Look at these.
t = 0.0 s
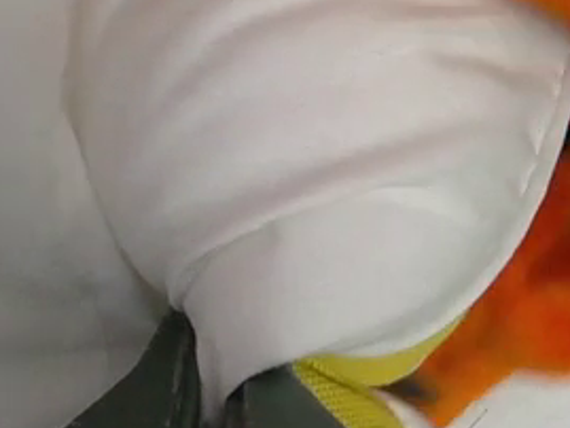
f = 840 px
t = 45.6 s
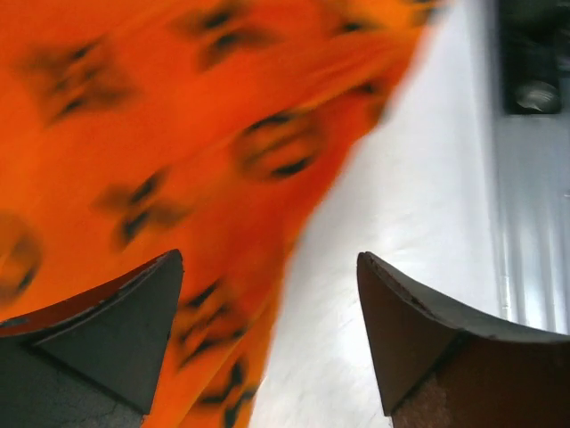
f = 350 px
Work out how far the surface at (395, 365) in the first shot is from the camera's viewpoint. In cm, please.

13.2 centimetres

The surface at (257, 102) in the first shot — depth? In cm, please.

12.9 centimetres

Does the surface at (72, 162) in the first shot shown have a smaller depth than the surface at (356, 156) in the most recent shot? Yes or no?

Yes

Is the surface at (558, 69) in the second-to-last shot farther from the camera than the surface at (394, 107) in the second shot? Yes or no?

No

